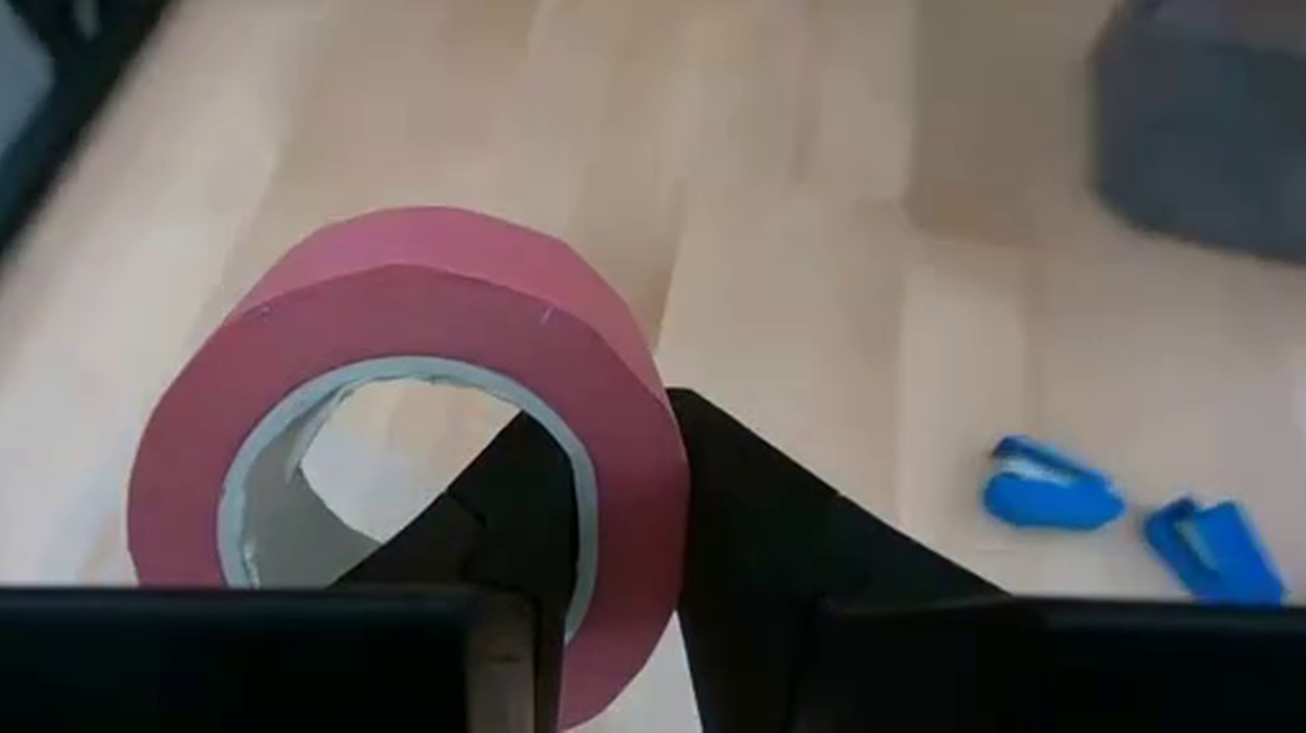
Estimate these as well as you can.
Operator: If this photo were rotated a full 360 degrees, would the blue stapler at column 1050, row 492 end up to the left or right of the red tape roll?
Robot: right
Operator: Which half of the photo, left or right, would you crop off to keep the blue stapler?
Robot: left
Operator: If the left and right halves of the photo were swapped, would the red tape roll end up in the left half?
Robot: no
